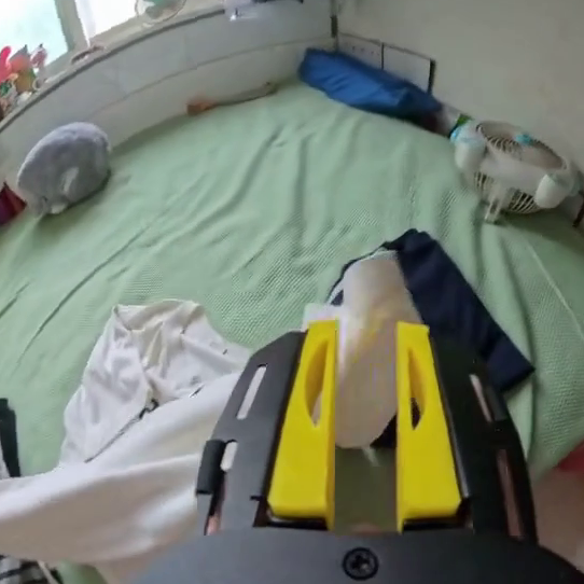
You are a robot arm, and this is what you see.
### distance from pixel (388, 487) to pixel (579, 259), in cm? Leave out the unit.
52

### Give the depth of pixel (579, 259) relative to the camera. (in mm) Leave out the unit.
385

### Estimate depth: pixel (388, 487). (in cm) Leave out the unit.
29

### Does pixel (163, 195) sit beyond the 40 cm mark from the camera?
Yep.

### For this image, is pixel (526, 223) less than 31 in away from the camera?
Yep.

